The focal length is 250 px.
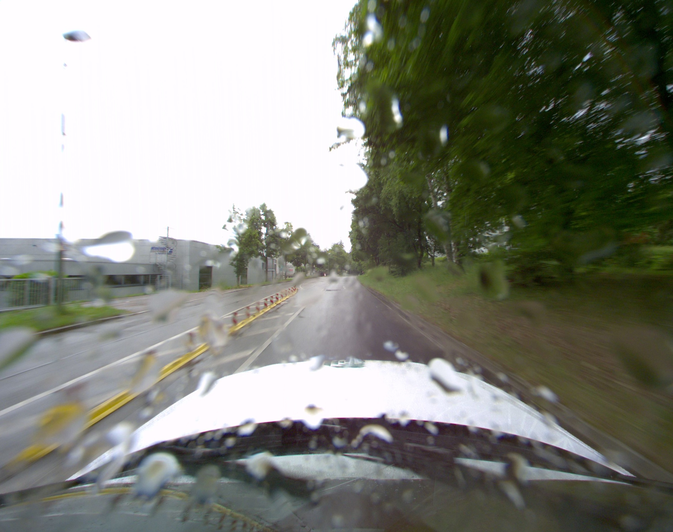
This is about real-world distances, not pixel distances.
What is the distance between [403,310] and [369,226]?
43.4ft

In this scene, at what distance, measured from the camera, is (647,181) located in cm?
481

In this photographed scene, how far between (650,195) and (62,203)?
14.1 meters

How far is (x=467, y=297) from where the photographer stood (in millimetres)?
8379

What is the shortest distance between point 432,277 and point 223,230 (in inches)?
705

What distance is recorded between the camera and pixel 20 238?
26708 millimetres

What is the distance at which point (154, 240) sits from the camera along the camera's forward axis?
26659 mm

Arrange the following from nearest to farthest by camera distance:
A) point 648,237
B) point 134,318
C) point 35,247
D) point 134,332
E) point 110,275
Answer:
point 134,332 < point 134,318 < point 110,275 < point 35,247 < point 648,237

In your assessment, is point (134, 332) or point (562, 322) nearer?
point (562, 322)

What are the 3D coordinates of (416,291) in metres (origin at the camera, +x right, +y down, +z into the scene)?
(3.52, 1.27, 11.82)

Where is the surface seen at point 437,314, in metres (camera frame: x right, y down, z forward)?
(2.67, 1.37, 6.96)

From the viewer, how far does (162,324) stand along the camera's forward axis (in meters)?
4.50

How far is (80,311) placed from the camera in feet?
26.5

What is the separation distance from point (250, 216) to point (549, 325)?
30874 mm

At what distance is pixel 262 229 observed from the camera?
1241 inches

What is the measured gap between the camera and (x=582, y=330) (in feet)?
13.4

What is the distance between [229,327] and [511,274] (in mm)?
8607

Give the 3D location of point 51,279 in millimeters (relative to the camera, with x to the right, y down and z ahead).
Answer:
(-17860, 923, 15537)

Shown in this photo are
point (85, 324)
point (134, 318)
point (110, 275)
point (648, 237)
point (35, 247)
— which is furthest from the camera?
point (648, 237)

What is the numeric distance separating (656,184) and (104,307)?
15748mm

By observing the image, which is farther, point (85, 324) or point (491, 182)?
point (85, 324)

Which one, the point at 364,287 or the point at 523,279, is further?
the point at 364,287

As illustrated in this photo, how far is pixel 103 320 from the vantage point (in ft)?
25.5
